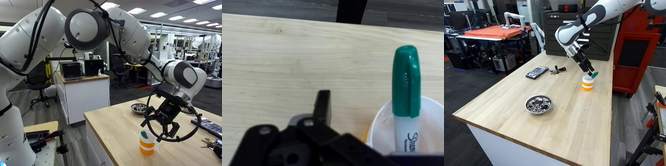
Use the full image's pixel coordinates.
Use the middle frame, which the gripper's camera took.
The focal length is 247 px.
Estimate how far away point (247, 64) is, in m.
0.27
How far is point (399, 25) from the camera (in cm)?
144.3
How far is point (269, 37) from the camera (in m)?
0.29
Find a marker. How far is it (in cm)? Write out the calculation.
Location: (406, 83)
Endpoints: (392, 99), (420, 99)
Apparent size = 420 - 392 = 28 px
Real size ~ 2.0 cm
Depth = focal length * real size / apparent size = 247 * 2.0 / 28 = 17.6 cm
